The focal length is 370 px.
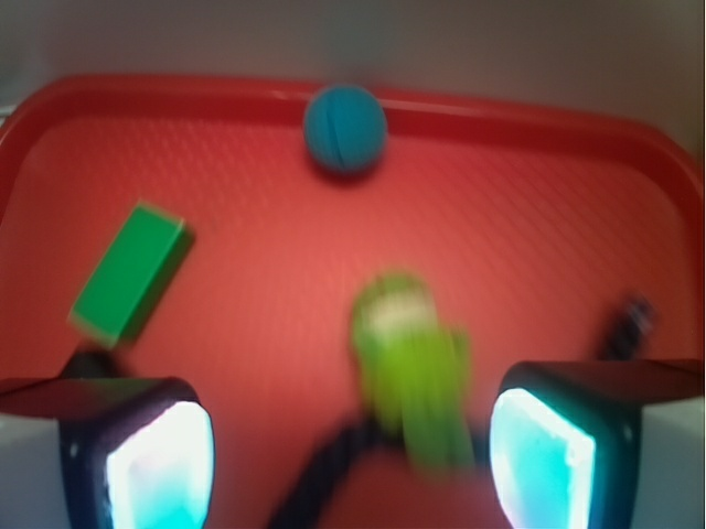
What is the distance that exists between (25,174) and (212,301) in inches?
5.55

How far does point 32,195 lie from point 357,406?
8.47 inches

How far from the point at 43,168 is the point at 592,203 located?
1.041 feet

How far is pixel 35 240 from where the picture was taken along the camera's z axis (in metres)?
0.190

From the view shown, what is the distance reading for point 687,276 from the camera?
185 millimetres

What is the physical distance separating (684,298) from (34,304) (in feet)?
1.156

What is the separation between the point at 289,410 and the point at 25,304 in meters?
0.151

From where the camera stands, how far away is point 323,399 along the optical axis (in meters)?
0.172

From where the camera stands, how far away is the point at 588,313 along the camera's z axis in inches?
7.15

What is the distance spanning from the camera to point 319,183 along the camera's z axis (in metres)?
0.199

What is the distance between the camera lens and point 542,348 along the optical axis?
0.578ft

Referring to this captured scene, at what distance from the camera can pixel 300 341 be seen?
0.178m

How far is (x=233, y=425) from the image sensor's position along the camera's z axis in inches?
6.61

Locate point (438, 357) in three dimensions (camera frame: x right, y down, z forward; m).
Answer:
(0.042, 0.035, 0.146)

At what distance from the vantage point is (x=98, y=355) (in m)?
0.166

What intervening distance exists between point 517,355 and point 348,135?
139 millimetres

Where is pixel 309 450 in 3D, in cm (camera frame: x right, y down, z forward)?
(-1.2, 8.3, 16.6)

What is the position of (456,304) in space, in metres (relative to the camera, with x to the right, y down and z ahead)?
(0.061, 0.018, 0.182)
